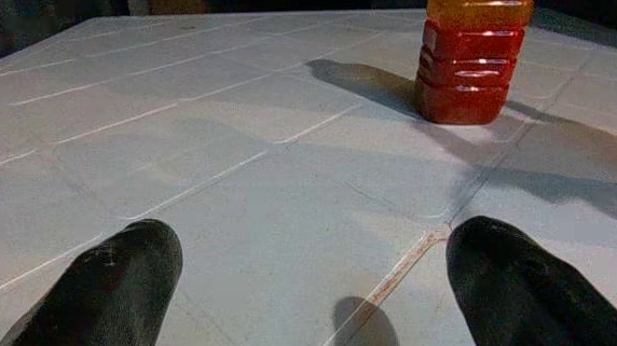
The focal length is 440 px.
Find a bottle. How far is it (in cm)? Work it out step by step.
Pixel: (479, 2)
Endpoints: (424, 33), (519, 48)
Size in pixels = √((519 - 424)² + (48 - 33)²) = 96 px
Actual size ≈ 5.9 cm
Depth = focal length × actual size / size in pixels = 440 × 5.9 / 96 = 27.0 cm
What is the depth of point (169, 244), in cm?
10.1
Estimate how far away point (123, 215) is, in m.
0.215
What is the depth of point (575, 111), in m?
0.326
